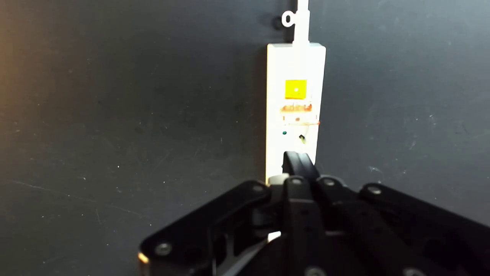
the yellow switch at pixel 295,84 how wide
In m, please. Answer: 0.020
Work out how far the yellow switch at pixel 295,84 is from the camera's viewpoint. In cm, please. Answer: 27.5
